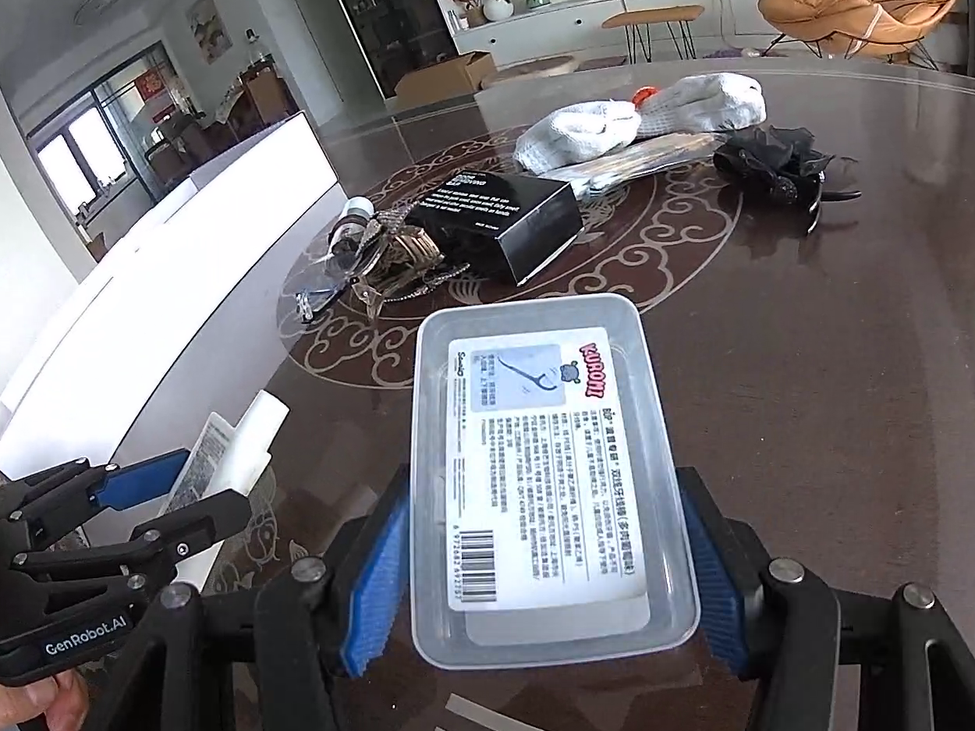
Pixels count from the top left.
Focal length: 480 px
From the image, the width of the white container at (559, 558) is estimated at 58 mm.
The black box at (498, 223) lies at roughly 238 mm from the camera.
